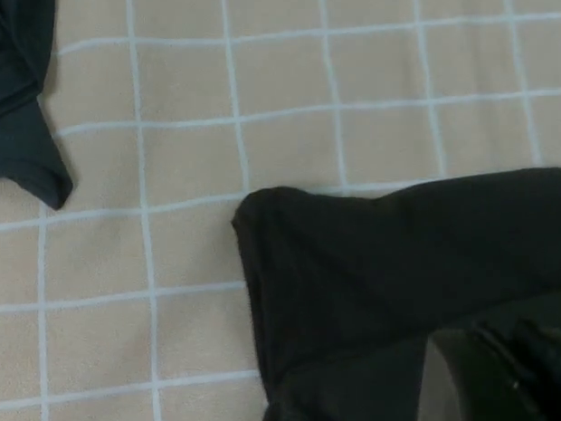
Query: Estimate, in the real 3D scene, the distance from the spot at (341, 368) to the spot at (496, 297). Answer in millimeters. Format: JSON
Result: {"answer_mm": 81}
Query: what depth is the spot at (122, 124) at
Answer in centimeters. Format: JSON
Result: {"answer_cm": 36.2}
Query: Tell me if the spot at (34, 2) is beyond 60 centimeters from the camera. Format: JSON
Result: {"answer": false}
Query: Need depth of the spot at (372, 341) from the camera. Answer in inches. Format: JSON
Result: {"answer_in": 14.1}
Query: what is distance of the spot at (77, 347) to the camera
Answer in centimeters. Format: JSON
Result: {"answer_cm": 34.2}
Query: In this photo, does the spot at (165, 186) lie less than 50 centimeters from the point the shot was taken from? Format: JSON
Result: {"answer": true}
